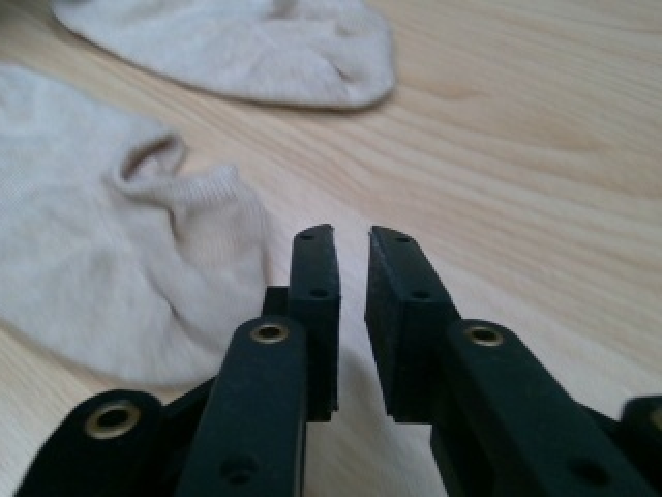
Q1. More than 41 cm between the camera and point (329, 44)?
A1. no

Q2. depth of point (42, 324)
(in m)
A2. It's 0.121 m away.

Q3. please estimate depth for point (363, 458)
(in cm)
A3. The depth is 10.5 cm.

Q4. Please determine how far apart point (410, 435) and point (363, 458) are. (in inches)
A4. approx 0.5 in

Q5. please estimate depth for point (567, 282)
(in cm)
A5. The camera is 13.5 cm from point (567, 282).

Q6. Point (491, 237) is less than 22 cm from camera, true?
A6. yes

